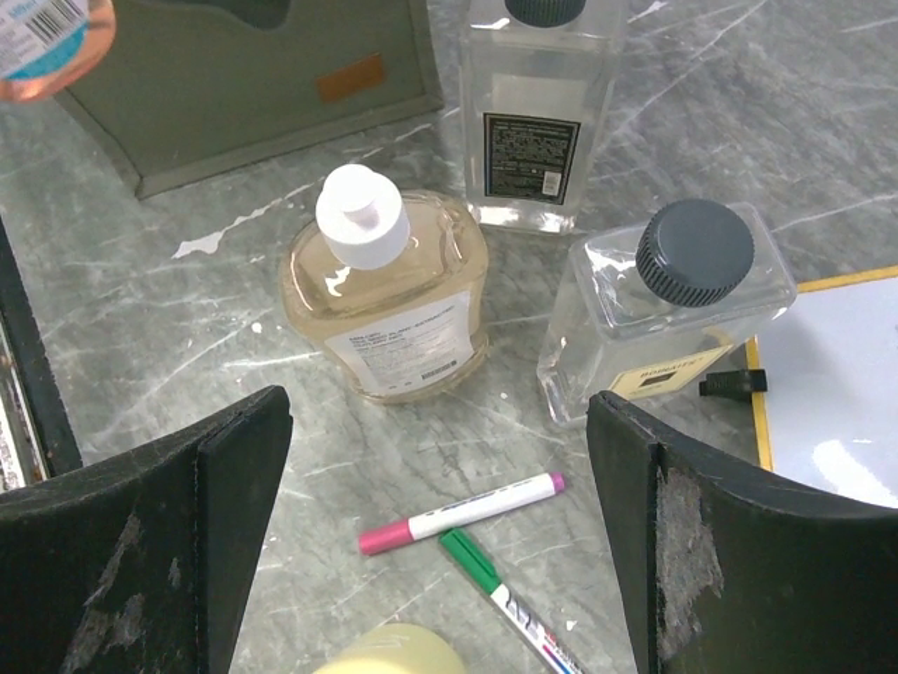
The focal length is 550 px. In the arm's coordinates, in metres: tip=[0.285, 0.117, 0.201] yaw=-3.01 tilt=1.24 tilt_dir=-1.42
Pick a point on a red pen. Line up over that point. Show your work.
Red pen: at (456, 514)
Going straight down, the gripper lands at: (472, 475)
Offset right in the picture ~ -0.009 m
Offset up in the picture ~ -0.022 m
Picture right, in the arm's axes = (cos(yaw), sin(yaw)) = (cos(-3.01), sin(-3.01)) = (-0.991, -0.131)
Picture up, in the arm's axes = (-sin(yaw), cos(yaw)) = (0.131, -0.991)
Move = offset right * picture right + offset up * picture up = -0.009 * (-0.991, -0.131) + (-0.022) * (0.131, -0.991) = (0.006, 0.023) m
Target = tip + move = (0.285, 0.117) + (0.006, 0.023) = (0.291, 0.140) m
Distance to move = sqrt(0.006**2 + 0.023**2) = 0.024 m
Lined up already (within 0.02 m)? 0.024 >= 0.02, so no
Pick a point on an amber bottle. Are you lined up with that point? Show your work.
Amber bottle: at (386, 295)
Going straight down, the gripper lands at: (472, 475)
Offset right in the picture ~ -0.028 m
Offset up in the picture ~ 0.052 m
Picture right, in the arm's axes = (cos(yaw), sin(yaw)) = (cos(-3.01), sin(-3.01)) = (-0.991, -0.131)
Picture up, in the arm's axes = (-sin(yaw), cos(yaw)) = (0.131, -0.991)
Move = offset right * picture right + offset up * picture up = -0.028 * (-0.991, -0.131) + 0.052 * (0.131, -0.991) = (0.035, -0.048) m
Target = tip + move = (0.285, 0.117) + (0.035, -0.048) = (0.320, 0.069) m
Distance to move = sqrt(0.035**2 + (-0.048)**2) = 0.059 m
Lined up (within 0.02 m)? 0.059 >= 0.02, so no
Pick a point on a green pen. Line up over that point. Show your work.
Green pen: at (494, 576)
Going straight down, the gripper lands at: (472, 475)
Offset right in the picture ~ 0.012 m
Offset up in the picture ~ -0.055 m
Picture right, in the arm's axes = (cos(yaw), sin(yaw)) = (cos(-3.01), sin(-3.01)) = (-0.991, -0.131)
Picture up, in the arm's axes = (-sin(yaw), cos(yaw)) = (0.131, -0.991)
Move = offset right * picture right + offset up * picture up = 0.012 * (-0.991, -0.131) + (-0.055) * (0.131, -0.991) = (-0.019, 0.053) m
Target = tip + move = (0.285, 0.117) + (-0.019, 0.053) = (0.266, 0.170) m
Distance to move = sqrt((-0.019)**2 + 0.053**2) = 0.056 m
Lined up already (within 0.02 m)? 0.056 >= 0.02, so no
